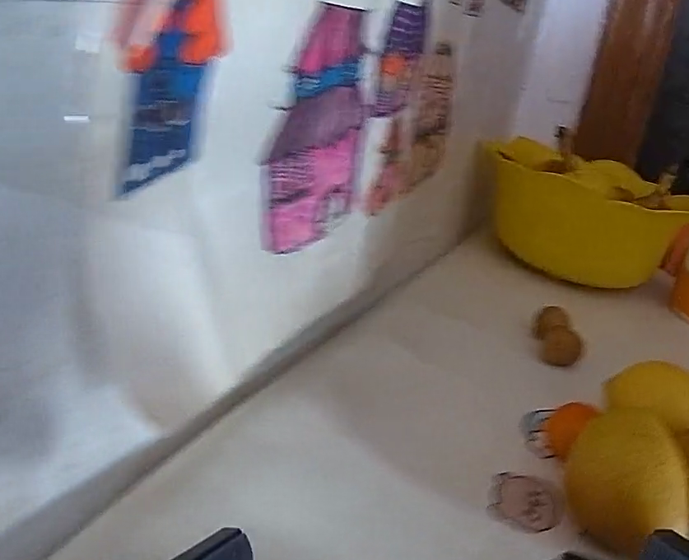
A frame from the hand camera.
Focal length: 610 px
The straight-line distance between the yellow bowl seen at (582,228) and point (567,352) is 0.146 metres.
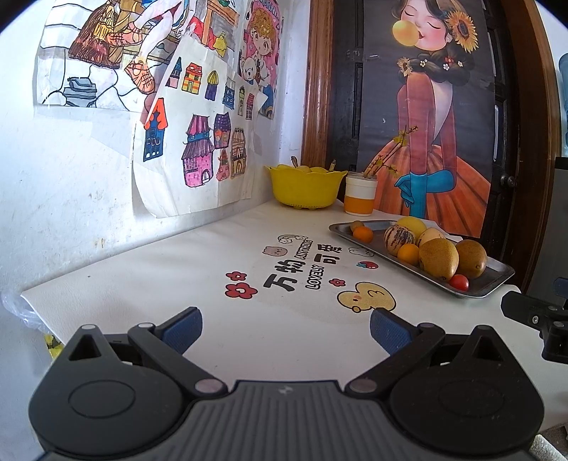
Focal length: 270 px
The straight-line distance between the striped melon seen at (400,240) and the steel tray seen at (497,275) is 0.172 metres.
